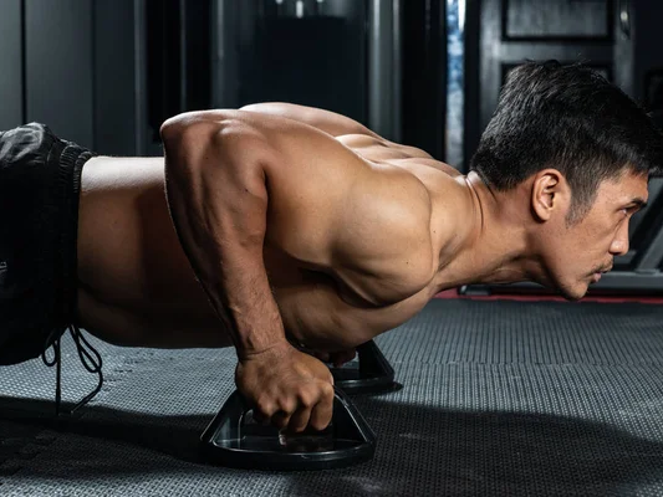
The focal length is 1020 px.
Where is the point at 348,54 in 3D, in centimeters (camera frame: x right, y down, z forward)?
(7, -82, 430)

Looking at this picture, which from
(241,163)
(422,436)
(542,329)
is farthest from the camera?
(542,329)

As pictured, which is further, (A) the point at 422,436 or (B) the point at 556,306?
(B) the point at 556,306

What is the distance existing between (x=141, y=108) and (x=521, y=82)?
3075 millimetres

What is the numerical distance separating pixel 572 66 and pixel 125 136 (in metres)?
3.07

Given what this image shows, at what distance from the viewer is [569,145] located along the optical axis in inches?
55.6

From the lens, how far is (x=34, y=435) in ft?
5.09

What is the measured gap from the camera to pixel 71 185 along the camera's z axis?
1.51 metres

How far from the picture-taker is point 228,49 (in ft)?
14.2

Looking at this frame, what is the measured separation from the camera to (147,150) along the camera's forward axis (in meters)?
4.39

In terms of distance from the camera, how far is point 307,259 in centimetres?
134

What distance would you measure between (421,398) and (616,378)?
44 cm

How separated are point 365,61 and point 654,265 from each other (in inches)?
61.2

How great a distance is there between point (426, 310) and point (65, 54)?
6.66 ft

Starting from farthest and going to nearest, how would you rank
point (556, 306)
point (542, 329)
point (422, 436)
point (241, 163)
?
point (556, 306), point (542, 329), point (422, 436), point (241, 163)

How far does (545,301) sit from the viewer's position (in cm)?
325

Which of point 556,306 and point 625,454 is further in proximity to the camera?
point 556,306

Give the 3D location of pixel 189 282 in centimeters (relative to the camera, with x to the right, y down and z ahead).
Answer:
(-21, 5, 148)

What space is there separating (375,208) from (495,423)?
1.77 ft

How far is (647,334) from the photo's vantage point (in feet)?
8.44

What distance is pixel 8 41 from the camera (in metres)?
4.11

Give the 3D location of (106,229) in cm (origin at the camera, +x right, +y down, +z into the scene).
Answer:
(-33, -3, 149)

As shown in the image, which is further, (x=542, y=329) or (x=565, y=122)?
(x=542, y=329)
